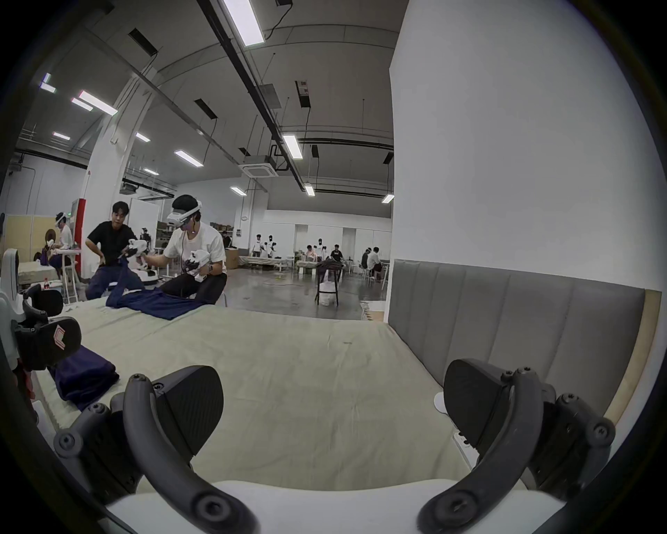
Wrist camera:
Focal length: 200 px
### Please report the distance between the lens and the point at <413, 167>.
1.10 m

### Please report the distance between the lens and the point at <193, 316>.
0.86 m

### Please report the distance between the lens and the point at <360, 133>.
5.36 m

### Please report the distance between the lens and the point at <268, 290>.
4.11 m

